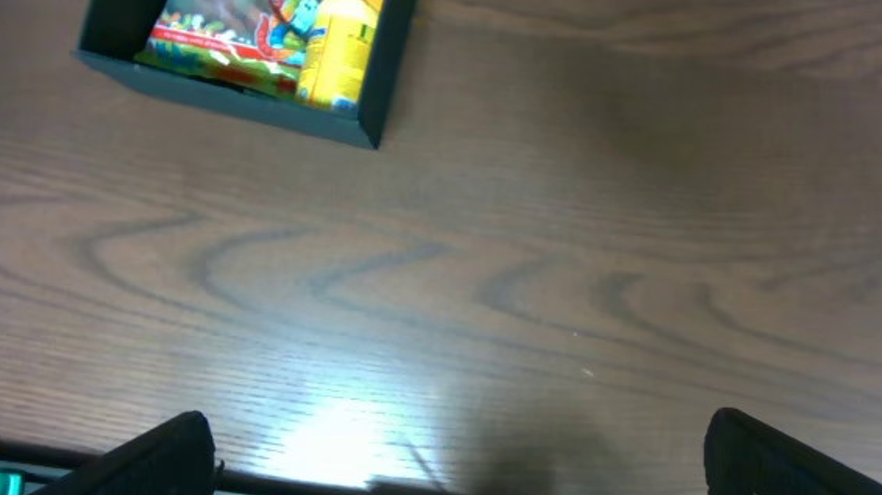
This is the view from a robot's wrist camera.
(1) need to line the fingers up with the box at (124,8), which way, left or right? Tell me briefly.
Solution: From what I can see, left.
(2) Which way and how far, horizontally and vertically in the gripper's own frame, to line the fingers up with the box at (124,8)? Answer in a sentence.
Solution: Move 24.8 cm left and 9.0 cm up.
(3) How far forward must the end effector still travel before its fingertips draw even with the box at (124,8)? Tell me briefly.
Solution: Around 34.8 cm forward.
